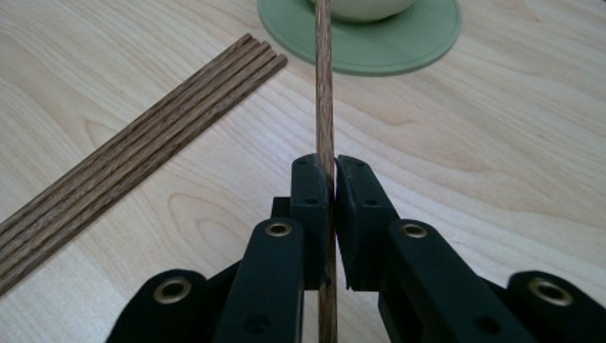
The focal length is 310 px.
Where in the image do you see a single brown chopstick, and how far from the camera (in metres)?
[325,86], 0.119 metres

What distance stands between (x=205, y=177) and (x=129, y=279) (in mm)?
60

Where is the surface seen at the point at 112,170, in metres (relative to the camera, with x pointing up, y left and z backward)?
(0.000, 0.102, -0.166)

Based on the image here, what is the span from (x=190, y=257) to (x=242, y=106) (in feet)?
0.31

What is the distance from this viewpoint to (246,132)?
18.6cm

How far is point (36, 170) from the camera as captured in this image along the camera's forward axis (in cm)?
16.8

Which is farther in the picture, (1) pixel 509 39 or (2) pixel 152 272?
(1) pixel 509 39

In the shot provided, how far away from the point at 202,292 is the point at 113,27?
0.787 ft

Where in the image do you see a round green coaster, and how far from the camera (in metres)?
(399, 43), 0.222 metres

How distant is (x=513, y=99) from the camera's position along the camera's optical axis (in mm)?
208

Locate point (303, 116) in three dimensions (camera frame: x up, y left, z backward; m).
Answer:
(0.034, -0.001, -0.193)

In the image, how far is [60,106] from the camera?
7.46 inches

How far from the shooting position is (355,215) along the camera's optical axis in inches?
3.01

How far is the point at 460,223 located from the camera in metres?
0.16

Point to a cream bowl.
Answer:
[365, 6]

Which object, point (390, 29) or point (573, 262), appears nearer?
point (573, 262)

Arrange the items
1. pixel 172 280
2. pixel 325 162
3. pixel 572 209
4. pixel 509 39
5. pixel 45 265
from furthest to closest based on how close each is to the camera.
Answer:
pixel 509 39
pixel 572 209
pixel 45 265
pixel 325 162
pixel 172 280

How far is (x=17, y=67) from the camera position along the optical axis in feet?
0.67

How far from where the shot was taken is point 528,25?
247 millimetres

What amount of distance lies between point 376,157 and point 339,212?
96 millimetres
